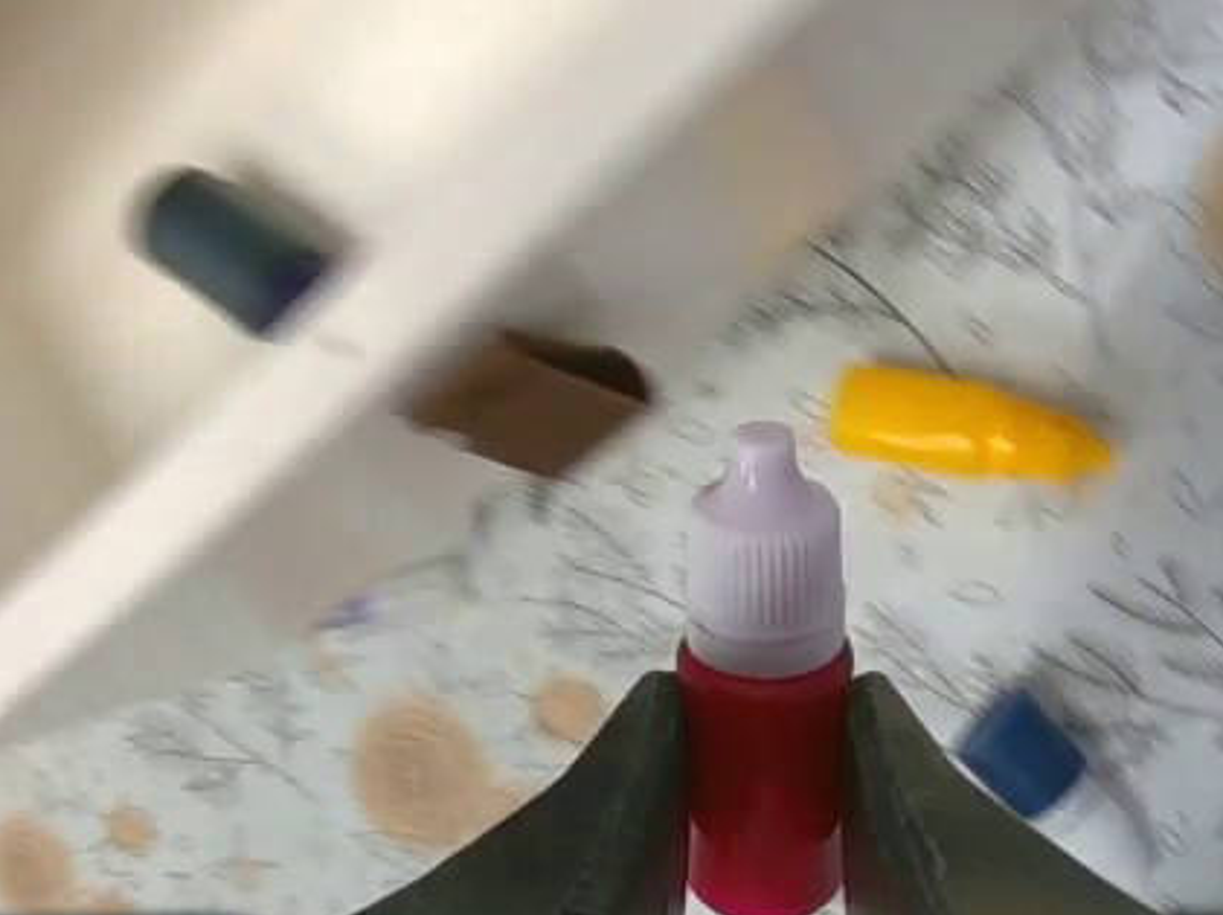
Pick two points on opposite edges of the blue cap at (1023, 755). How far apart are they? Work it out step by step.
Real size ≈ 2.5 cm
Endpoints: (983, 715), (1065, 797)
Apparent size = √((1065 - 983)² + (797 - 715)²) = 116 px
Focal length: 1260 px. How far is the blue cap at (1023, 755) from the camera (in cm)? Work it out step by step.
Distance from the camera = focal length × real size / apparent size = 1260 × 2.5 / 116 = 27.2 cm
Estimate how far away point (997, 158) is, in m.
0.272
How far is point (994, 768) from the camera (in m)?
0.269
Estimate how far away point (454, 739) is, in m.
0.347
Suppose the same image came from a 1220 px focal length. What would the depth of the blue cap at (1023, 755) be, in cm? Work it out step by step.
Distance from the camera = focal length × real size / apparent size = 1220 × 2.5 / 116 = 26.3 cm
